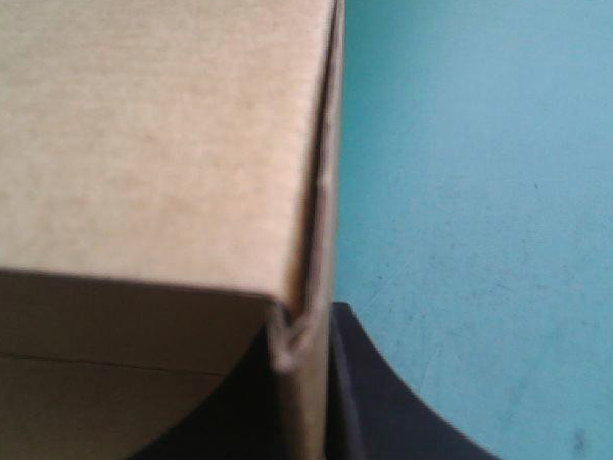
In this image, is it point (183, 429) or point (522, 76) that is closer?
point (183, 429)

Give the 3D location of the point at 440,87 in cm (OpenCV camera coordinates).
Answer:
(9.9, -10.6, 37.1)

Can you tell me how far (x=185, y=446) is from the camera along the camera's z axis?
66mm

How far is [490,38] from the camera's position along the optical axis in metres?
0.397

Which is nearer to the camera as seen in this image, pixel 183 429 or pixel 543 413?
pixel 183 429

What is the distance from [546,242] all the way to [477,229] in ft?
0.126

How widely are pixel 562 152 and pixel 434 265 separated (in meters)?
0.124

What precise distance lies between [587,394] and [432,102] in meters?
0.209

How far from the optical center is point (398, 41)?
40.0cm

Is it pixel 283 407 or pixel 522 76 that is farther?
pixel 522 76

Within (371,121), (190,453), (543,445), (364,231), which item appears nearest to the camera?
(190,453)

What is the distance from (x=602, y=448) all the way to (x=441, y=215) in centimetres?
14.2

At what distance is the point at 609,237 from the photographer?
298 millimetres

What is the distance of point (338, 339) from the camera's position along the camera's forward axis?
0.100 metres

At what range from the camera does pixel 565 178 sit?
322 mm

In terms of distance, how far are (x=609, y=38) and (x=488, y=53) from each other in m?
0.096

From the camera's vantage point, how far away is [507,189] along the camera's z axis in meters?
0.320

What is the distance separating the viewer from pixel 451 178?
12.86 inches

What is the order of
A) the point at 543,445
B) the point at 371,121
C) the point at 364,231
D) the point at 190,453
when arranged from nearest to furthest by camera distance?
the point at 190,453
the point at 543,445
the point at 364,231
the point at 371,121

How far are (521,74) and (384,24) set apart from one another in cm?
11.7

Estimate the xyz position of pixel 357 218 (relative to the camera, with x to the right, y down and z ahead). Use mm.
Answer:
(32, -7, 315)

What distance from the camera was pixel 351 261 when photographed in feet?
0.984

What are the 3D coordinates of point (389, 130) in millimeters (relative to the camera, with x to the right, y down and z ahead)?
(58, -70, 352)
